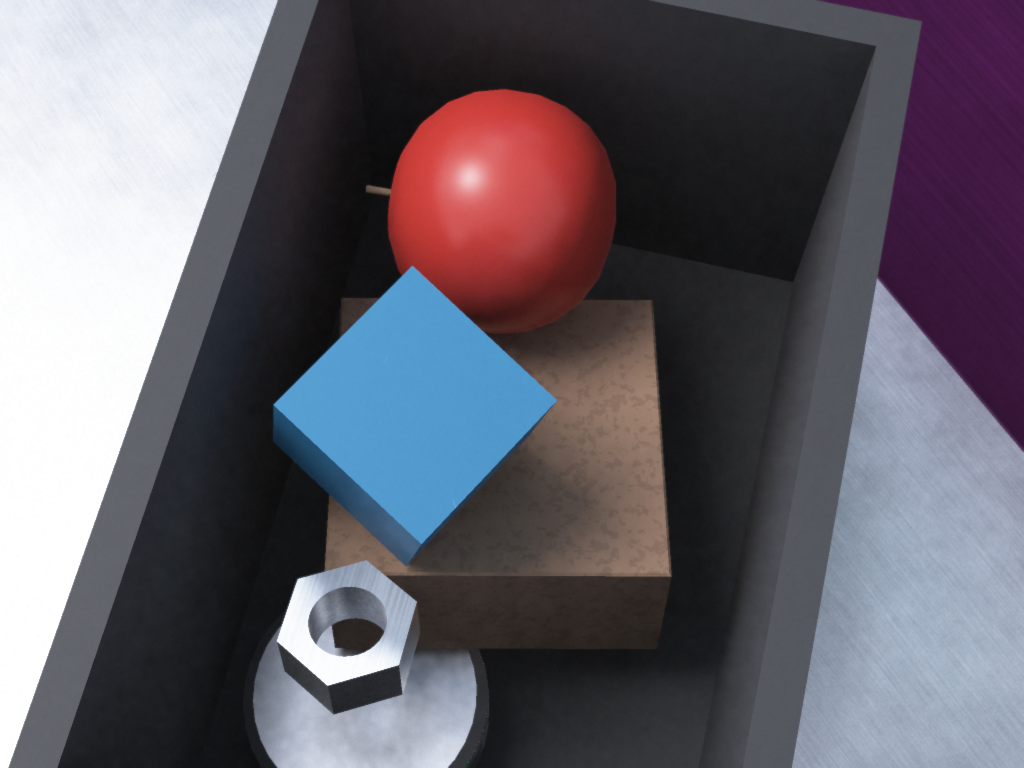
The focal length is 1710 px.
Q1. Quick one: the cube located at <408, 415> nearer the lens than the surface at <793, 119>?
A1. yes

Q2. If you measured straight from the nut located at <338, 604> to the cube located at <408, 415> with a ruler, what would you get (millimetres)?
A2. 78

Q3. If you measured straight from the surface at <445, 610> to the surface at <793, 119> with a ruler, what would you get (millimetres)?
A3. 204

Q4. Could you estimate how much farther the surface at <826, 669> is from the camera than the nut located at <338, 604> (millimetres)?
A4. 91

Q5. The surface at <1016, 418> and the surface at <469, 717>: distance (millimetres)?
A5. 644

Q6. How long would a straight line from the surface at <561, 441> to the surface at <826, 669> be (millimetres)?
A6. 143

Q7. distance camera the surface at <445, 610>
I need it in millimetres.
A7. 568

Q8. Camera distance of the surface at <537, 540> (millimetres)?
A8. 555

